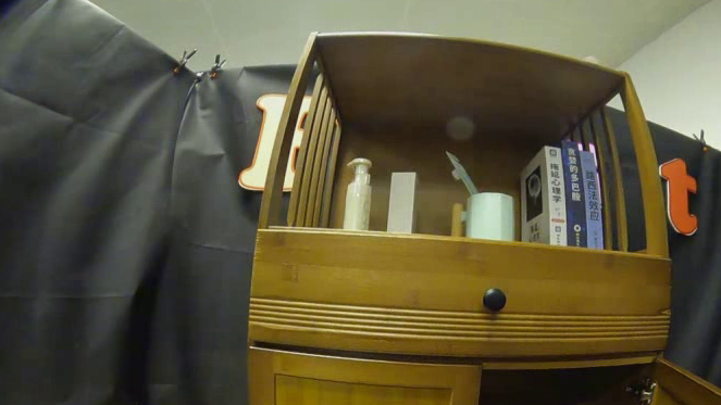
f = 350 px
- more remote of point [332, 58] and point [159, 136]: Point [159, 136]
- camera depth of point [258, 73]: 0.898 meters
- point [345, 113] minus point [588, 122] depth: 0.208 meters
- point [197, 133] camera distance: 0.815 meters
